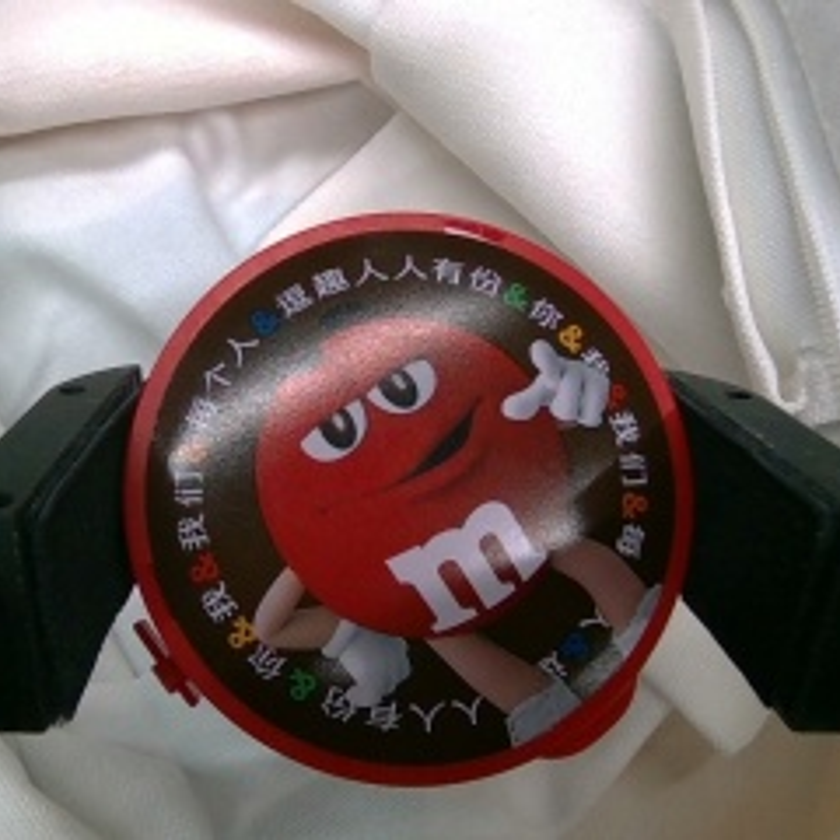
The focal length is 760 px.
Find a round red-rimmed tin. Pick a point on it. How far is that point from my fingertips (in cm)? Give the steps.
Where the fingertips would meet: pixel (414, 434), depth ≈ 11.2 cm
Round red-rimmed tin: pixel (411, 533), depth ≈ 8.0 cm
Forward = object depth − fingertip depth = 8.0 − 11.2 = -3.2 cm
Right of the fingertips ≈ -0.3 cm
Down from the fingertips ≈ 1.0 cm
Straight-line distance = √(forward² + right² + down²) = √((-3.2)² + (-0.3)² + 1.0²) = 3.4 cm
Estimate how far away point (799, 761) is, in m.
0.166
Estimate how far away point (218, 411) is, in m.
0.082
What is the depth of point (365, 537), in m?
0.080
